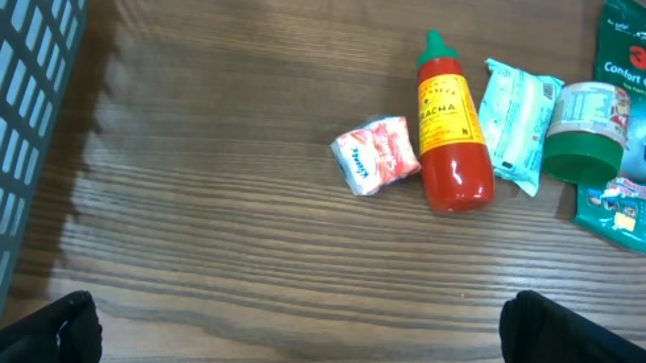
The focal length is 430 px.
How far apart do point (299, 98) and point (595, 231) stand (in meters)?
0.33

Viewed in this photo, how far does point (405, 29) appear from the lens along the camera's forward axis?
45.0cm

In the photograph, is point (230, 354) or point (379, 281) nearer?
point (230, 354)

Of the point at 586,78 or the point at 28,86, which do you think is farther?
the point at 586,78

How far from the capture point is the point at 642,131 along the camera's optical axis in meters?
0.47

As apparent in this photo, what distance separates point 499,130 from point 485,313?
175 mm

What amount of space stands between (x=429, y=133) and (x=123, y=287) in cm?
29.2

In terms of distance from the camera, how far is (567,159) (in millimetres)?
418

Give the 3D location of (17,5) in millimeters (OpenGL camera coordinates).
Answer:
(-178, 102, -236)

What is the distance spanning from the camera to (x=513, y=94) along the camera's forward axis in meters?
0.43

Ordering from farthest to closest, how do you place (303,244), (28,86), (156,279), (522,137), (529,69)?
1. (529,69)
2. (522,137)
3. (303,244)
4. (156,279)
5. (28,86)

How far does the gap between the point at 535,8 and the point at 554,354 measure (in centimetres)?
51.3

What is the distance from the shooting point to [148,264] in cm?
35.1

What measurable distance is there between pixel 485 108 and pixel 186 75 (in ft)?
0.97

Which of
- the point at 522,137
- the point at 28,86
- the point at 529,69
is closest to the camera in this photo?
the point at 28,86

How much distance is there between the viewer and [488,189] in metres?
0.37

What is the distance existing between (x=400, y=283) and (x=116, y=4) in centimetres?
36.9

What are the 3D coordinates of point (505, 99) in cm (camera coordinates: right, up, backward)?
(18.2, 8.2, -43.1)

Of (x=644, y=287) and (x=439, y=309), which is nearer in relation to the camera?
(x=439, y=309)

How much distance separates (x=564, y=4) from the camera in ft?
1.65

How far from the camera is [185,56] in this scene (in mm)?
392

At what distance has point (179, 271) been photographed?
355 mm

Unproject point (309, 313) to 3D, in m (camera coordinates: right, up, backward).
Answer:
(-0.012, -0.113, -0.372)
